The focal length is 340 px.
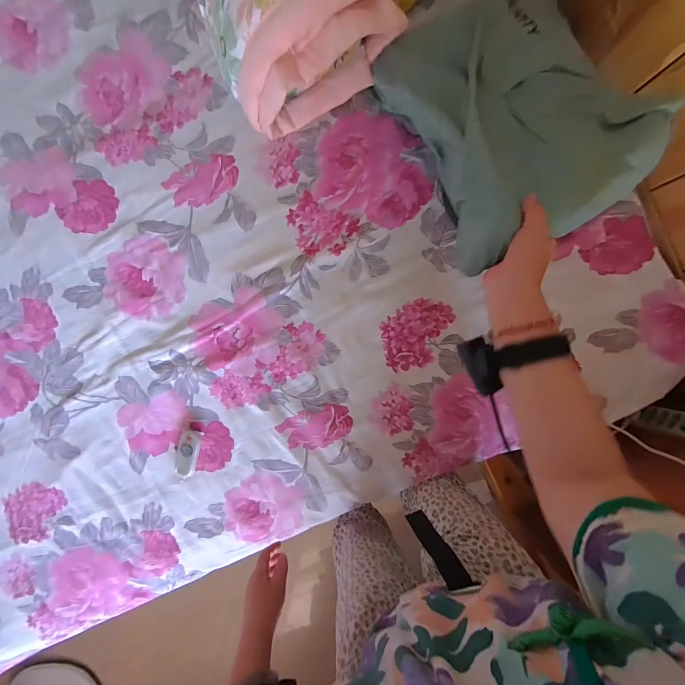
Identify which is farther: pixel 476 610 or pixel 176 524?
pixel 176 524

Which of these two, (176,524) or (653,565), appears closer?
(653,565)

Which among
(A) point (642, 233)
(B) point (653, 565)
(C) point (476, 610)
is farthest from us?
(A) point (642, 233)

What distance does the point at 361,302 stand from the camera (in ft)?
2.297

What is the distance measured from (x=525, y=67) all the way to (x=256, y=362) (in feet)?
2.141

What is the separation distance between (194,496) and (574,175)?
33.82 inches

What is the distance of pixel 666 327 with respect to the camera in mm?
662

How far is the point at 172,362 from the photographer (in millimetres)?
705

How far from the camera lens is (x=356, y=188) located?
0.689 meters

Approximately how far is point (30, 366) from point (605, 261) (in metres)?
1.189

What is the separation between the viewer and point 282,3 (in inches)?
19.71

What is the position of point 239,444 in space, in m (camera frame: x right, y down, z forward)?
(-0.221, 0.219, 0.713)

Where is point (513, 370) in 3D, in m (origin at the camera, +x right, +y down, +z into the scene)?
(0.188, 0.032, 0.377)

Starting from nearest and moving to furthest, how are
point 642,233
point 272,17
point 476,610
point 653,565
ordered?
point 653,565, point 476,610, point 272,17, point 642,233

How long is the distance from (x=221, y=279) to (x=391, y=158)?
0.411m

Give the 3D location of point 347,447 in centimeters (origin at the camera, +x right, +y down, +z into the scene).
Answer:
(0.9, 22.1, 70.1)

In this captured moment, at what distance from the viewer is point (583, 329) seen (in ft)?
2.264

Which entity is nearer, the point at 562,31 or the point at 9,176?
the point at 562,31

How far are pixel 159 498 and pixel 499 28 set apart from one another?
1.054 m

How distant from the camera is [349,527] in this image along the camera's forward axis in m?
0.816

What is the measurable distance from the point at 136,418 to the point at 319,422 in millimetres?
390

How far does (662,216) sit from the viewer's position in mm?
644

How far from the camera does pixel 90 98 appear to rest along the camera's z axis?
0.681m
